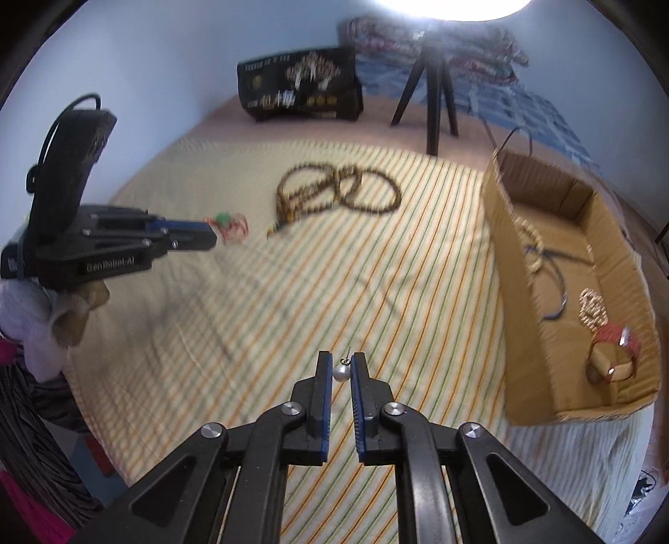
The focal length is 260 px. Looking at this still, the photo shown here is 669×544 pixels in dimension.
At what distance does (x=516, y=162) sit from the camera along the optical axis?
0.681 ft

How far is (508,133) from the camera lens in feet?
1.178

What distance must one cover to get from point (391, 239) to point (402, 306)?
0.066 m

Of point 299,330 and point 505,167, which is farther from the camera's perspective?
point 505,167

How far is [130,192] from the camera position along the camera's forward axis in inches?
13.74

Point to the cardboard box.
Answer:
[560,293]

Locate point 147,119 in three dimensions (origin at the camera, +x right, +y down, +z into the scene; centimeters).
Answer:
(-42.1, -38.2, 35.9)

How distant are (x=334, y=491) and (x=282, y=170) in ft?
1.123

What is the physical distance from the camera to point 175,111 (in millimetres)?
410

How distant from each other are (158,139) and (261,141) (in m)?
0.313

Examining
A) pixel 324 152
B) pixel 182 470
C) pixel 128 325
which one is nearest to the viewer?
pixel 182 470

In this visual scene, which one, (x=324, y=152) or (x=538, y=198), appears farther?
(x=324, y=152)

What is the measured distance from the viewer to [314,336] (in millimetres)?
189

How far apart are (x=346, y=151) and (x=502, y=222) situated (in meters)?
0.230

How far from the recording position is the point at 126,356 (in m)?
0.191

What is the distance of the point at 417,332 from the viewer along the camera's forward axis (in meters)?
0.183

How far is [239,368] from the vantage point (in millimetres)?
180

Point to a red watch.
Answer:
(613, 354)

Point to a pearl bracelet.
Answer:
[592, 308]

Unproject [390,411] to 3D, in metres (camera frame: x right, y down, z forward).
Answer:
(0.018, 0.040, 0.077)
